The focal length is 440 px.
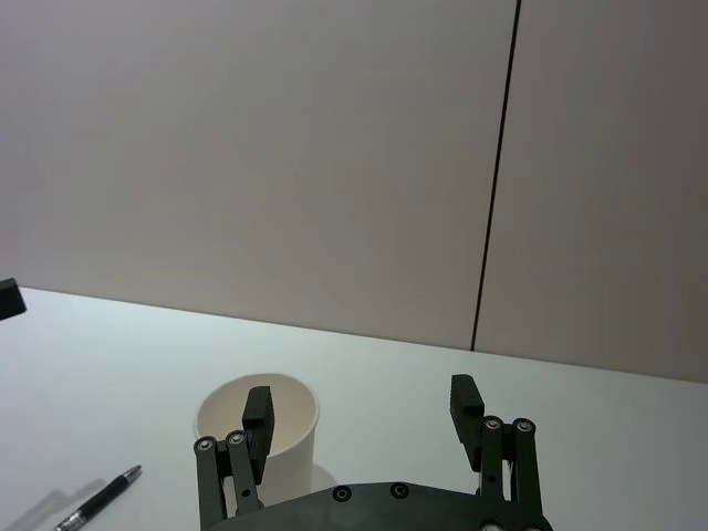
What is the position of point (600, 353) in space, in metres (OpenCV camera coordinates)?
(0.298, 0.105, 0.517)

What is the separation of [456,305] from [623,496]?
0.251 meters

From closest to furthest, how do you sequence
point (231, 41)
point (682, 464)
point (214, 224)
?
point (682, 464), point (231, 41), point (214, 224)

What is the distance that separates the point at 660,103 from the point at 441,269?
269 millimetres

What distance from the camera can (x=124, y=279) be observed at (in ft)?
2.299

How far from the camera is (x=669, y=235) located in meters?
0.440

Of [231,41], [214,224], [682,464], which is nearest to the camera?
[682,464]

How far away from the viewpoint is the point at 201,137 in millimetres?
551

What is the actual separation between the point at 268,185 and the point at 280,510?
48.9cm

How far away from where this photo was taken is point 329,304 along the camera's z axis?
1.988 ft

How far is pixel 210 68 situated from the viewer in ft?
1.667

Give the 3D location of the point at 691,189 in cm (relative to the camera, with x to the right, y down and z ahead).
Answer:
(32.9, -7.4, 41.7)

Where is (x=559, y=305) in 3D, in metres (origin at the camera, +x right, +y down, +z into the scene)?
(0.244, 0.047, 0.507)

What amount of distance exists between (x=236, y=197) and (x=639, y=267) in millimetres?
483

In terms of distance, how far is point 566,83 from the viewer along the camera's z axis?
0.411 m

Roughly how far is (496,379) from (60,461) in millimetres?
481

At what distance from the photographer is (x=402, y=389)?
1.702 feet

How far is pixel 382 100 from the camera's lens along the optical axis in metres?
0.468

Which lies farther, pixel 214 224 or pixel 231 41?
pixel 214 224

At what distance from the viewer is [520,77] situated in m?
0.421

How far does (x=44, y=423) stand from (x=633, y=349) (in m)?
0.673

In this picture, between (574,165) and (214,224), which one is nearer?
(574,165)

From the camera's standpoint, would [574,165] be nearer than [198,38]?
Yes
